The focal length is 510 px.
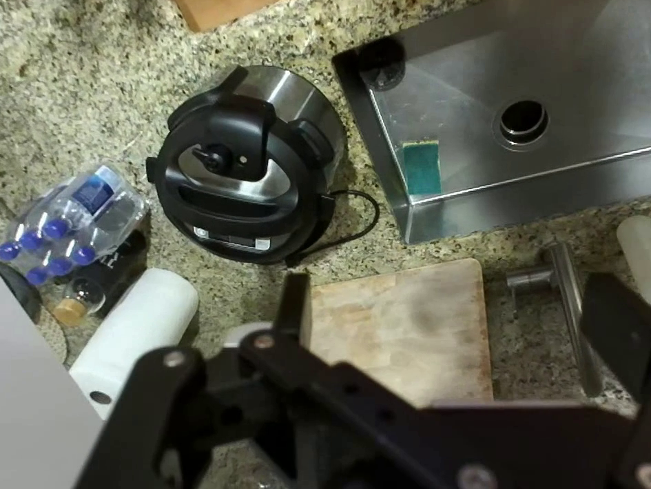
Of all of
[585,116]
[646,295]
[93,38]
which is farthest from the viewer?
[585,116]

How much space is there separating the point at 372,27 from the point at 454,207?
0.42 m

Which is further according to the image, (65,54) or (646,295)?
(65,54)

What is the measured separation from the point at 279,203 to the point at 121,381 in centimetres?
51.9

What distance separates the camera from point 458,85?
35.90 inches

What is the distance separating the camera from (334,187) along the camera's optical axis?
0.92 meters

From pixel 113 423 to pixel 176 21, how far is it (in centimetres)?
81.2

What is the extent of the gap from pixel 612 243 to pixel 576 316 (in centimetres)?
38.7

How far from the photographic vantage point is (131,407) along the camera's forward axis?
0.09m

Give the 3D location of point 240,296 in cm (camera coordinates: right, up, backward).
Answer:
(-19.2, -11.7, -115.7)

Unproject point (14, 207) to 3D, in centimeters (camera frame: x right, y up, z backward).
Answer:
(-60.1, 7.1, -101.7)

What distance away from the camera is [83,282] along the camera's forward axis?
97.0 centimetres

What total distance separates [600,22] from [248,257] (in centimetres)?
68.0

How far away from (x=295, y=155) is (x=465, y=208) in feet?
1.61

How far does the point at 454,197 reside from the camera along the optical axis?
104.4 centimetres

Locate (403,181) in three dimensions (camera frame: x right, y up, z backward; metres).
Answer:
(0.163, 0.133, -1.047)

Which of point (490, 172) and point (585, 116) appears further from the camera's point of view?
point (490, 172)

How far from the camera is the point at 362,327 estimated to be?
95.0cm

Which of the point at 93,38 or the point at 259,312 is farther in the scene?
the point at 259,312

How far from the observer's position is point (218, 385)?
0.11m

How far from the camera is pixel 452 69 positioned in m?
0.90

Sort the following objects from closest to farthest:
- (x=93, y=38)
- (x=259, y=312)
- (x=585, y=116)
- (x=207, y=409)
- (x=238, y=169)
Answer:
(x=207, y=409) < (x=238, y=169) < (x=93, y=38) < (x=585, y=116) < (x=259, y=312)

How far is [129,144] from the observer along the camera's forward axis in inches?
37.39
